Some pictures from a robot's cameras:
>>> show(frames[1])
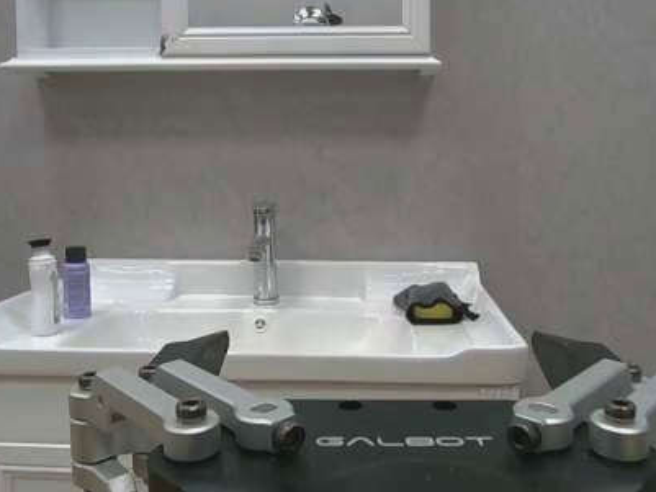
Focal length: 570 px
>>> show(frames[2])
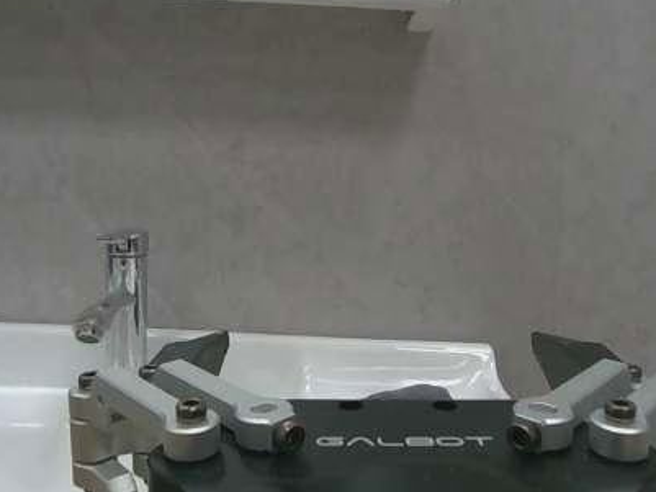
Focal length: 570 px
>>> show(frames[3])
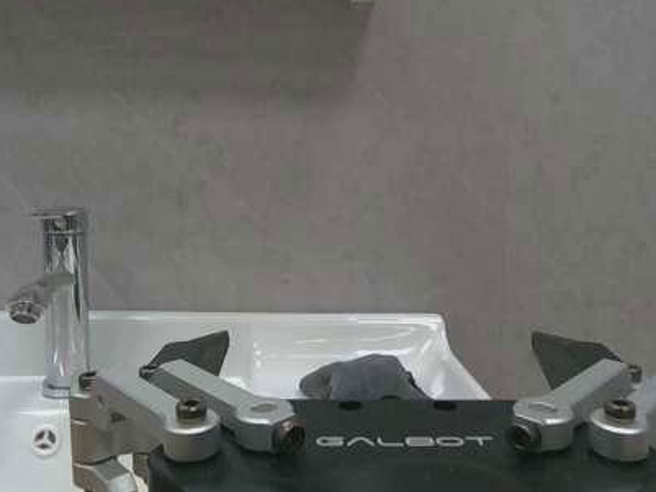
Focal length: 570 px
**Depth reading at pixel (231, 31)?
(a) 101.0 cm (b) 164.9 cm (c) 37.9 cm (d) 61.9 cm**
(d)

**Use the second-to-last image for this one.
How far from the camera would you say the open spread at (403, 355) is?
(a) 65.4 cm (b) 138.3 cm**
(a)

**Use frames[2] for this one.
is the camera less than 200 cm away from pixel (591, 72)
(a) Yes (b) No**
(a)

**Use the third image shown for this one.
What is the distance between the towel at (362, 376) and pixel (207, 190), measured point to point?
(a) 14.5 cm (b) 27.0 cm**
(b)

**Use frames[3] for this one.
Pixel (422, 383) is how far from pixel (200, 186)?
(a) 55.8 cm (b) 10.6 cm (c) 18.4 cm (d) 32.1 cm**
(d)

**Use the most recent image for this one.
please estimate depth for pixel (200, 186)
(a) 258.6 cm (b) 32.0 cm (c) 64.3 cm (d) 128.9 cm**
(c)

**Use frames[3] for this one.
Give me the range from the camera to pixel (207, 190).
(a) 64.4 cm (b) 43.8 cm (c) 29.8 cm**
(a)

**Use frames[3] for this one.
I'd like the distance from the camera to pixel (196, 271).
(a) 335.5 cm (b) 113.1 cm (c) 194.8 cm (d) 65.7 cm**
(d)

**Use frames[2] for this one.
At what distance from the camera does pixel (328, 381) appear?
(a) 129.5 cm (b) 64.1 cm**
(b)

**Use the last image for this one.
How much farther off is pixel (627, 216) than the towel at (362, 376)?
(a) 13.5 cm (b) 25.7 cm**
(a)

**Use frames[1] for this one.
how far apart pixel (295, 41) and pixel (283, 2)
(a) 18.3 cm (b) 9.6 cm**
(b)

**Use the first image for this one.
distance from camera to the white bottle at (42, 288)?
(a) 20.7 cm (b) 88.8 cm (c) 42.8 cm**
(b)

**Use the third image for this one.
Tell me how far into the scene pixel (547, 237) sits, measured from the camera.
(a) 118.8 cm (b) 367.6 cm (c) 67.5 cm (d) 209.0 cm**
(c)

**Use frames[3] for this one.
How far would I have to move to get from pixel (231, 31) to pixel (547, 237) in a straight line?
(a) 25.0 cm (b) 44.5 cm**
(b)

